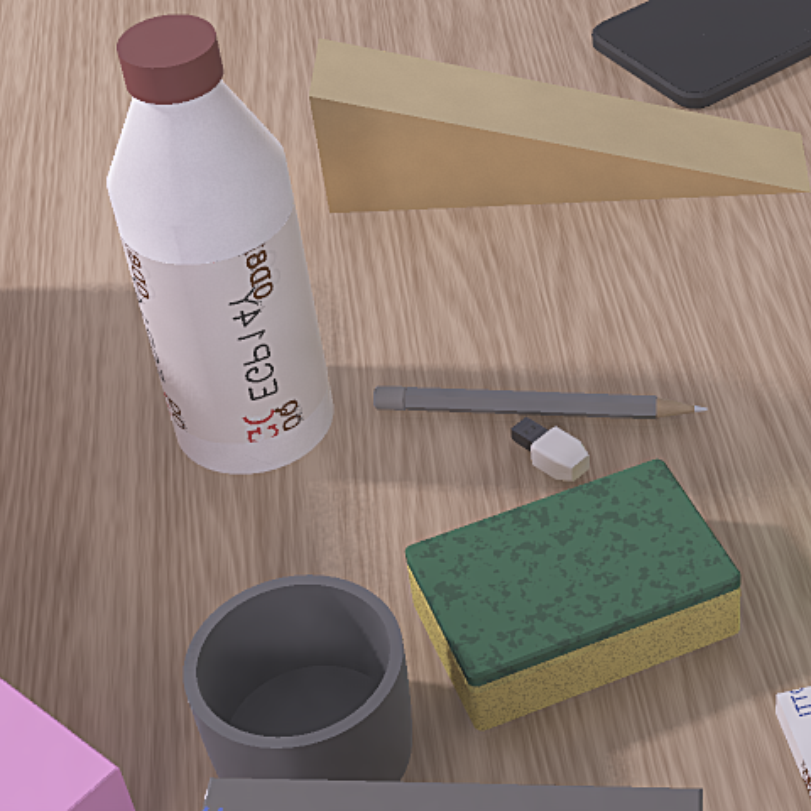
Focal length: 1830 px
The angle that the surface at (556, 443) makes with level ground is 0 degrees.
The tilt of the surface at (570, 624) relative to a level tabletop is 0 degrees.
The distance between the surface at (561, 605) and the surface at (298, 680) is 9 centimeters.
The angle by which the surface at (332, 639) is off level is 87 degrees.
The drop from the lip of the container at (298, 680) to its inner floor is 4 centimeters.
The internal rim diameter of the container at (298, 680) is 6 centimeters.
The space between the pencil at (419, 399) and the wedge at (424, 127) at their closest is 11 centimeters.
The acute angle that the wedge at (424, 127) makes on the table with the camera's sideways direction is 4 degrees.
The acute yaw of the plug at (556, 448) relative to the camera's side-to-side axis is 46 degrees.
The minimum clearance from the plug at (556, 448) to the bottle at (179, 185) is 7 centimeters.
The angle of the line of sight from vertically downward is 47 degrees.
